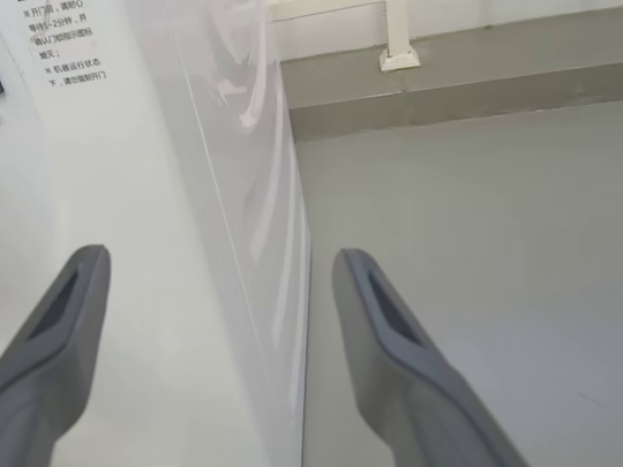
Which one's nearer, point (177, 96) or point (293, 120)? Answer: Point (177, 96).
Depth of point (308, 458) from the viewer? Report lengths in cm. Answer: Around 57.2 cm.
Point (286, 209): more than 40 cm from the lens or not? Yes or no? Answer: Yes.
